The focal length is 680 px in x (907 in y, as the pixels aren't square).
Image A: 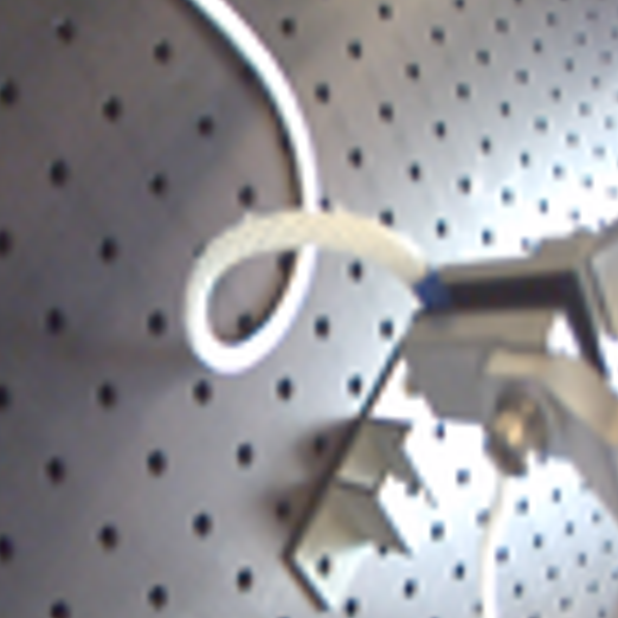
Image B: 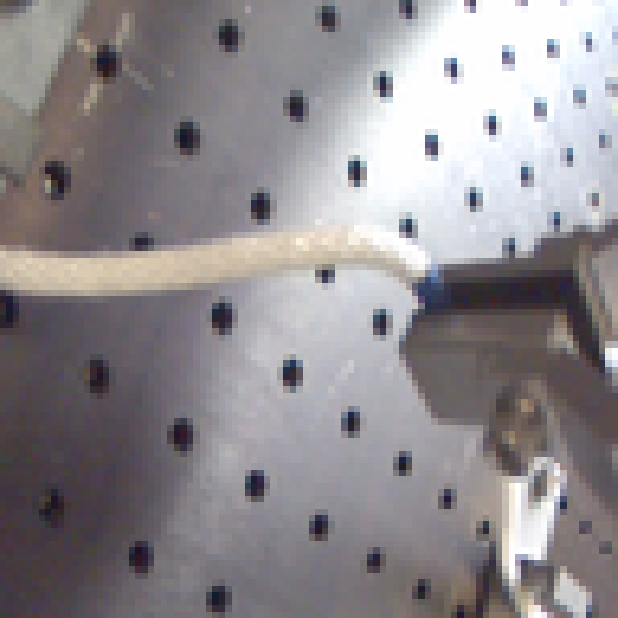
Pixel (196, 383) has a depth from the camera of 16.4 cm.
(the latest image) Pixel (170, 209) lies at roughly 15.9 cm from the camera.
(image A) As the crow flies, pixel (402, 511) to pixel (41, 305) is 13.8 cm.
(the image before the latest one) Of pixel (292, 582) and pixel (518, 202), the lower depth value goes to pixel (292, 582).
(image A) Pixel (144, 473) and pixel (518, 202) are 22.0 cm apart.
